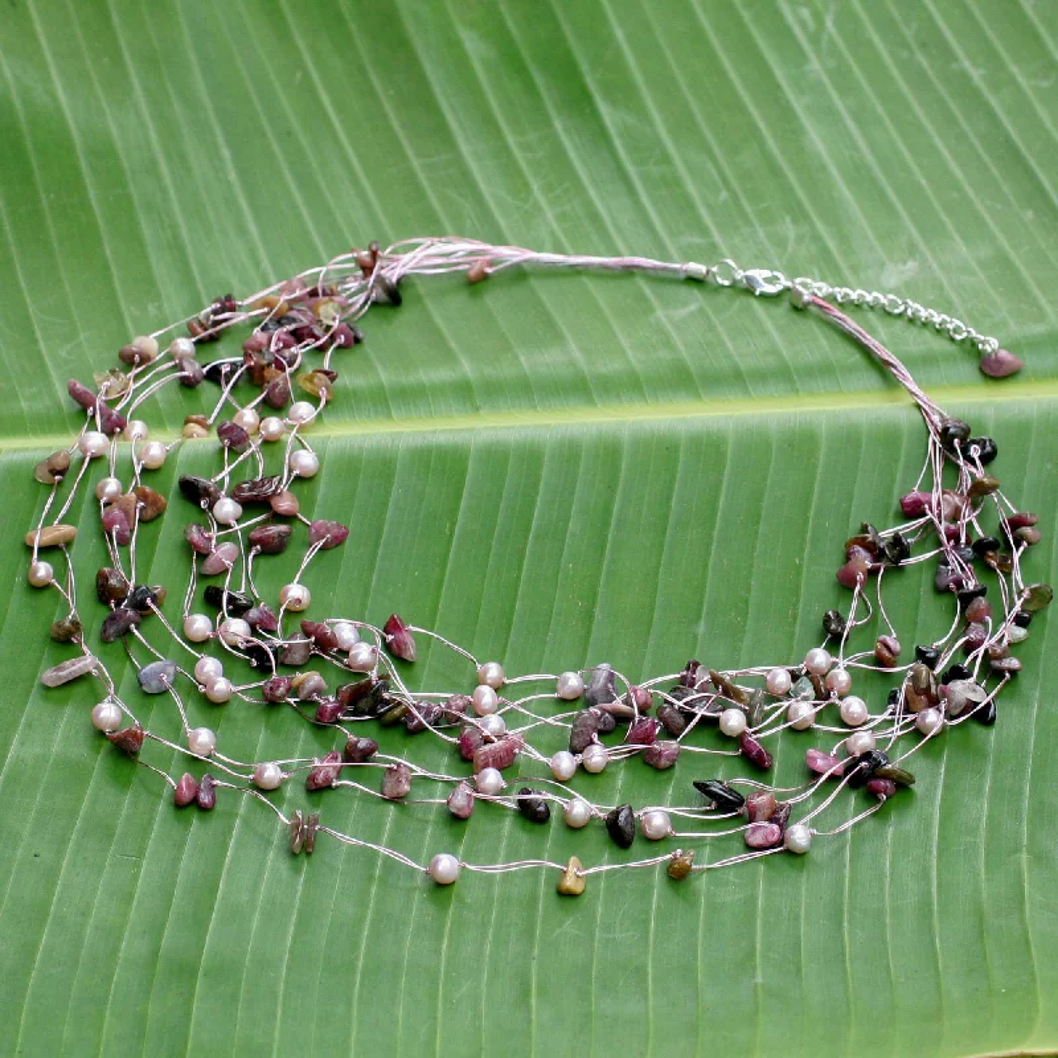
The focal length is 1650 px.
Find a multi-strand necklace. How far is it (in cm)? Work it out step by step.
Pixel: (493, 698)
Opposite edges: (33, 532), (1009, 675)
Apparent span = √((1009 - 33)² + (675 - 532)²) = 986 px
True span ≈ 18.5 cm
Distance from the camera = focal length × true span / apparent span = 1650 × 18.5 / 986 = 31.0 cm
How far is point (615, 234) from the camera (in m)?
0.34
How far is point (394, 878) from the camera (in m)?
0.29
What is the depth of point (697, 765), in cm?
30.6
